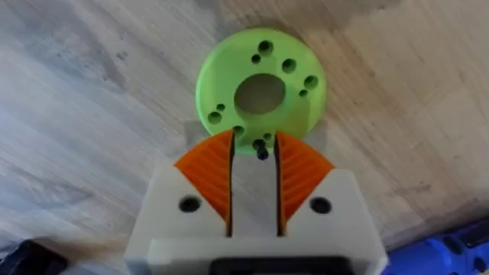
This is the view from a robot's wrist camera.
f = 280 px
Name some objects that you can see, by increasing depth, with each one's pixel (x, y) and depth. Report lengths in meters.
black plastic part: [318, 205]; 0.112 m
green plastic disc: [243, 55]; 0.176 m
black plastic part: [262, 153]; 0.203 m
blue plastic tool: [463, 250]; 0.258 m
black plastic part: [452, 244]; 0.263 m

